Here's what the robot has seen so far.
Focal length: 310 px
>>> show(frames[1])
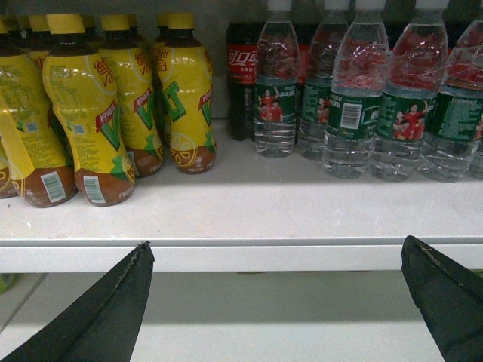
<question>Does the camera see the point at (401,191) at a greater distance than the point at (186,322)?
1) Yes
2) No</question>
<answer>2) No</answer>
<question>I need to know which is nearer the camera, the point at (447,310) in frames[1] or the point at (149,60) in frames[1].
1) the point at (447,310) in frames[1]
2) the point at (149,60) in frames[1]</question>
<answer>1) the point at (447,310) in frames[1]</answer>
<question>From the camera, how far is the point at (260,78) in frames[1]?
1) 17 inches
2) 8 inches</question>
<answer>1) 17 inches</answer>
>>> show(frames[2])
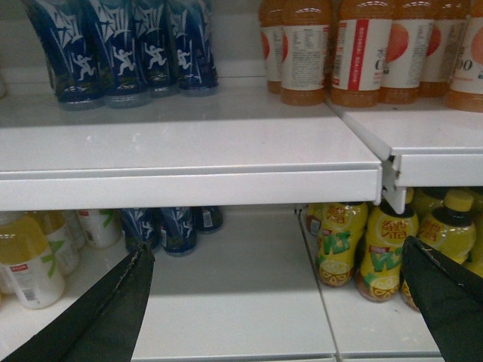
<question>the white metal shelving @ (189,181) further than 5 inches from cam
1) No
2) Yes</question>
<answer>2) Yes</answer>
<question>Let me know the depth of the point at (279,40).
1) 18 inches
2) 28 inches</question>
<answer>1) 18 inches</answer>
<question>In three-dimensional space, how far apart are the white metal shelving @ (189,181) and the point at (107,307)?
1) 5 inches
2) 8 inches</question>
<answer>2) 8 inches</answer>
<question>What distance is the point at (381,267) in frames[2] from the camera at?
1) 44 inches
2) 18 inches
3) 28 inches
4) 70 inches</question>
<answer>2) 18 inches</answer>
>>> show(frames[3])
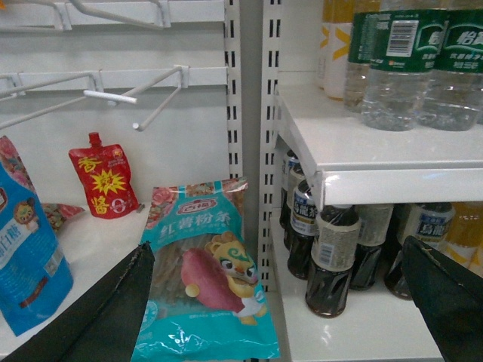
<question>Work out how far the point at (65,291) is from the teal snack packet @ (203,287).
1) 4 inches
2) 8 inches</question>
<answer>2) 8 inches</answer>
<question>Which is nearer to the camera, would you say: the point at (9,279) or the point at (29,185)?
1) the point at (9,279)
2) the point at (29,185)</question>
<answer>1) the point at (9,279)</answer>
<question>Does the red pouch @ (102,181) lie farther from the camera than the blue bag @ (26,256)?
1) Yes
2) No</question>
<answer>1) Yes</answer>
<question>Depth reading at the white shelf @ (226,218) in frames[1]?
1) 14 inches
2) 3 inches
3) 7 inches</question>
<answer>1) 14 inches</answer>
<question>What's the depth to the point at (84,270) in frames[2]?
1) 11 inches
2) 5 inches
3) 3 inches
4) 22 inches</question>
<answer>4) 22 inches</answer>
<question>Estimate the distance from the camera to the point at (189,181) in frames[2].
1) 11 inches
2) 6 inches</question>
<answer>1) 11 inches</answer>
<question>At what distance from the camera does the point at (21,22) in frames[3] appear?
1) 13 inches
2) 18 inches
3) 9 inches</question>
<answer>2) 18 inches</answer>
